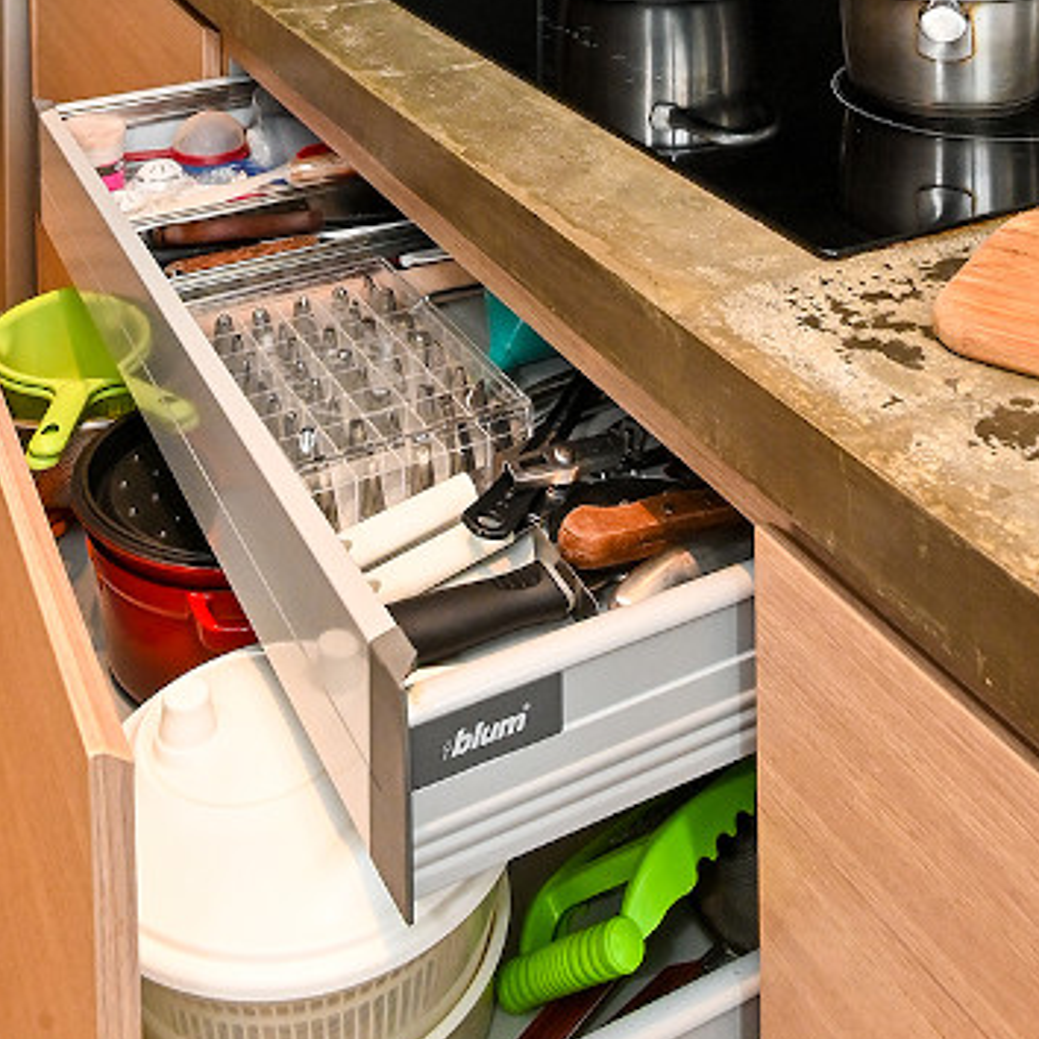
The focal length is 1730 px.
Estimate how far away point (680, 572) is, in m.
0.984
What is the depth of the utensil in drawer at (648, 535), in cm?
99.7
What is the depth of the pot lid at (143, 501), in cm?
137.3
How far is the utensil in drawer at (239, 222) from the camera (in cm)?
140.9
